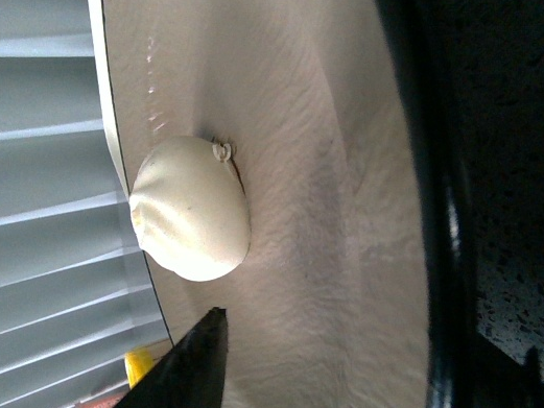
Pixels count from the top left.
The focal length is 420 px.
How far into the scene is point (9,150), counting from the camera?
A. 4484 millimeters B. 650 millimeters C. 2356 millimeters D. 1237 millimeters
B
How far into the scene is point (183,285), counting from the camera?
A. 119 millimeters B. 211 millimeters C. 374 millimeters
B
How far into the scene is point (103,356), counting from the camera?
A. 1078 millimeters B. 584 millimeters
A
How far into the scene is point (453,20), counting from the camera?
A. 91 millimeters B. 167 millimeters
A
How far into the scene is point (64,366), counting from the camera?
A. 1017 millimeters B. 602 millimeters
A
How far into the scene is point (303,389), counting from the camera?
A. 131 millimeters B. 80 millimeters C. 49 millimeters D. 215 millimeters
A
